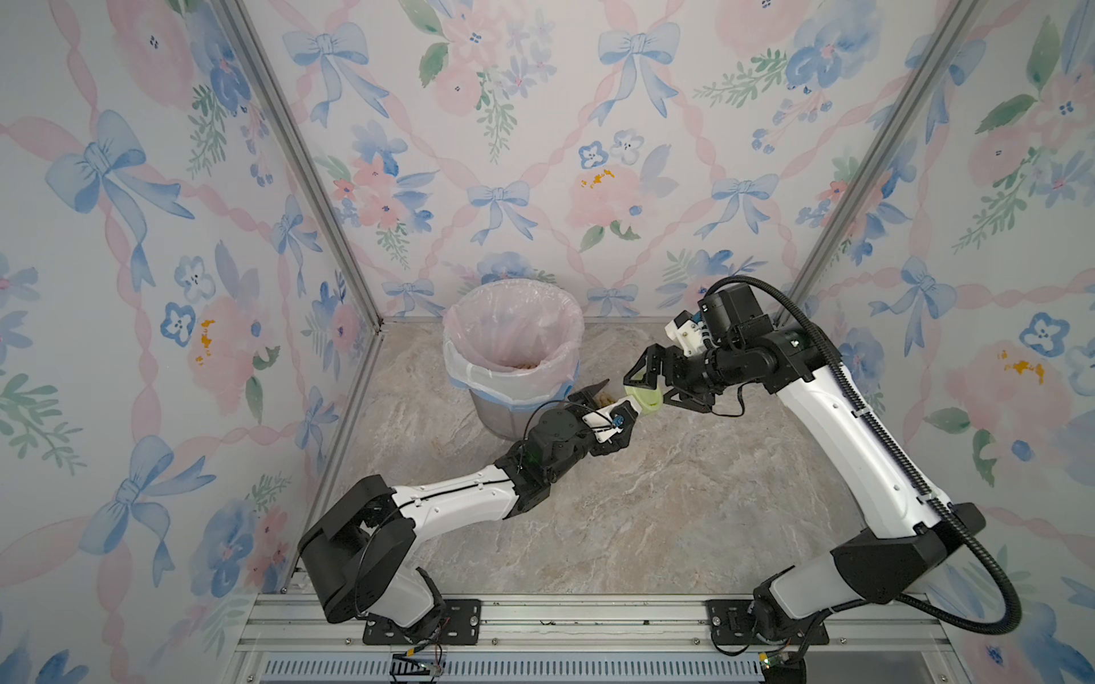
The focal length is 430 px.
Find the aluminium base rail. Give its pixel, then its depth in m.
(666, 642), 0.755 m
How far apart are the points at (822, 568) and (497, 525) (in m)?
0.567
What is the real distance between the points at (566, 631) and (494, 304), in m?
0.643
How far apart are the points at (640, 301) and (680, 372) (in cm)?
64.3
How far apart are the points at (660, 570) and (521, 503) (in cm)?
37.8
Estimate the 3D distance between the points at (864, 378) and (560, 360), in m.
0.703
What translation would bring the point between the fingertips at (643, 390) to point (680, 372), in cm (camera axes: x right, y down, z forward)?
3.5, -3.1, -9.2
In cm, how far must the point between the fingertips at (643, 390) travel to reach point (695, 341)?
11.8
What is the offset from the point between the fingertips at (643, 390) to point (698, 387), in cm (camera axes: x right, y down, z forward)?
5.7, -1.0, -10.5
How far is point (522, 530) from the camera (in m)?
0.863
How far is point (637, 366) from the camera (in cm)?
66.2
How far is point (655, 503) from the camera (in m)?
0.900
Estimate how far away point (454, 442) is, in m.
0.989
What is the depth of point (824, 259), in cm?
106.6
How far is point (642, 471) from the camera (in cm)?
94.7
